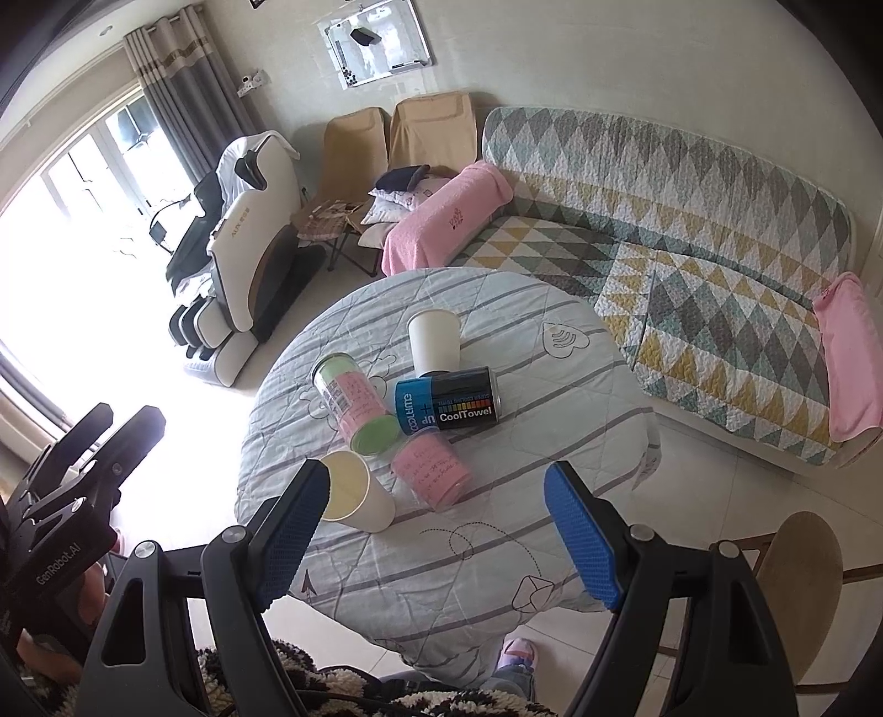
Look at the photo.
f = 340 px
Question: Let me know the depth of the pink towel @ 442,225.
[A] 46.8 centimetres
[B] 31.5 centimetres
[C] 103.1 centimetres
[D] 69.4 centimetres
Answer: [C] 103.1 centimetres

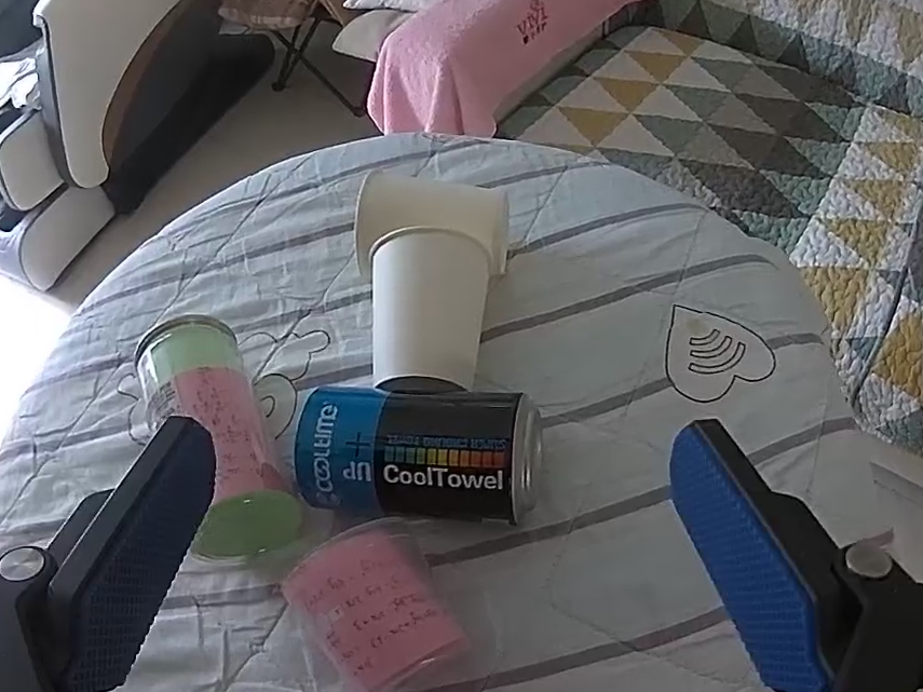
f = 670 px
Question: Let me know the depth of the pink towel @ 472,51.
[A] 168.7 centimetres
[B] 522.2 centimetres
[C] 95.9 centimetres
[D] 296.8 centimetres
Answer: [C] 95.9 centimetres

